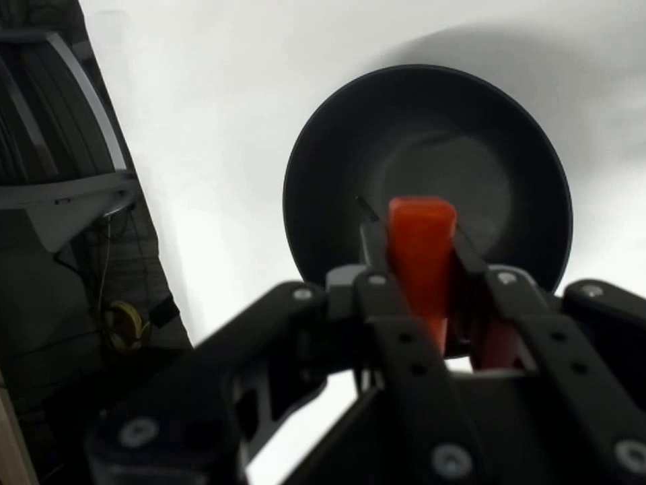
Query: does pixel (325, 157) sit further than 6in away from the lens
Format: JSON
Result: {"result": true}
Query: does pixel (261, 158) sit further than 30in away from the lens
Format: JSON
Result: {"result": false}
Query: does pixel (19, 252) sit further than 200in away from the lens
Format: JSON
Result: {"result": false}
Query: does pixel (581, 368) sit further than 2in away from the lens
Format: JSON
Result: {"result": true}
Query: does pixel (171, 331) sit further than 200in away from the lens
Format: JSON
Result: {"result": false}
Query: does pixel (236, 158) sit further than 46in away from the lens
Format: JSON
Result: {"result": false}
